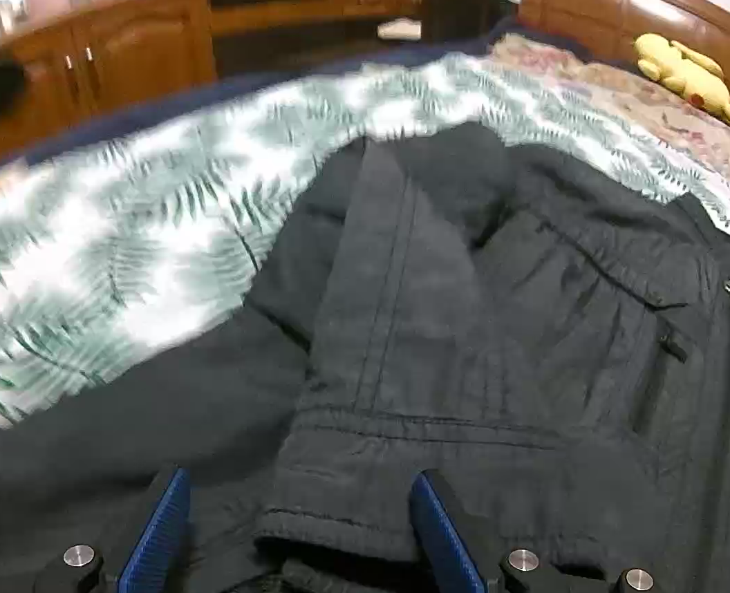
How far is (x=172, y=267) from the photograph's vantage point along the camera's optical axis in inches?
10.00

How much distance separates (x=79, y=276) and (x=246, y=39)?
118.9 cm

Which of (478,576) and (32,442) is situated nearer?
(478,576)

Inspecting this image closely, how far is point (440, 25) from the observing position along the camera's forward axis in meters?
1.09

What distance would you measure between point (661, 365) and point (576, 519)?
151 millimetres

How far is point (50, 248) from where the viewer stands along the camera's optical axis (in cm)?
25.6

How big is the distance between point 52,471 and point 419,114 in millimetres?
533

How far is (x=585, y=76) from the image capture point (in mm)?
1077

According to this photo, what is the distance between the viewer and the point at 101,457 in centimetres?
12.5

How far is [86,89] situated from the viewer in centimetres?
80.4

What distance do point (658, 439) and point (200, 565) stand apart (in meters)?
0.22

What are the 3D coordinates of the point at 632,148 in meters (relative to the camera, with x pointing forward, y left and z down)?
(0.573, -0.445, -0.258)

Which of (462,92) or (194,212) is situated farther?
(462,92)

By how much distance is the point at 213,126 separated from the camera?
485 mm

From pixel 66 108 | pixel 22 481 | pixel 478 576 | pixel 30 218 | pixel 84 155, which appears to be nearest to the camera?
pixel 478 576

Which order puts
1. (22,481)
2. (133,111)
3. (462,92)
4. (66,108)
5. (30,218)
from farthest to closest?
1. (66,108)
2. (462,92)
3. (133,111)
4. (30,218)
5. (22,481)

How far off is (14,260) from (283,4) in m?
1.28

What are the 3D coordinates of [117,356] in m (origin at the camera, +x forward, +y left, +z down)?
(0.186, 0.124, 0.027)

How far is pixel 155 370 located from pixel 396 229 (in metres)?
0.13

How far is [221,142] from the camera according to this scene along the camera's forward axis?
0.44 meters

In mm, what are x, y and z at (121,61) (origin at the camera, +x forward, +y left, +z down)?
(839, 577, -632)

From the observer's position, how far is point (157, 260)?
0.26 metres
